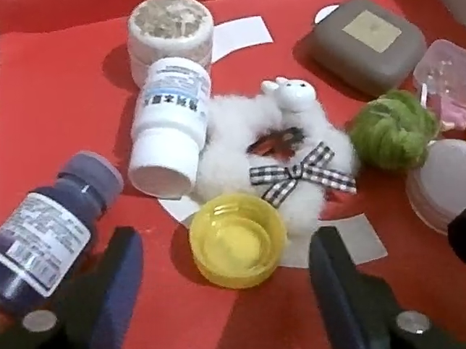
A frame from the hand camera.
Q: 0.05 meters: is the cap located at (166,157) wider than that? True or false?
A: False
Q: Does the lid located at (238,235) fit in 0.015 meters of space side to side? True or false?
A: False
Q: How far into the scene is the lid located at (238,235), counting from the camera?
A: About 0.138 meters
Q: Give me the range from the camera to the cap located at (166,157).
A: About 0.141 meters
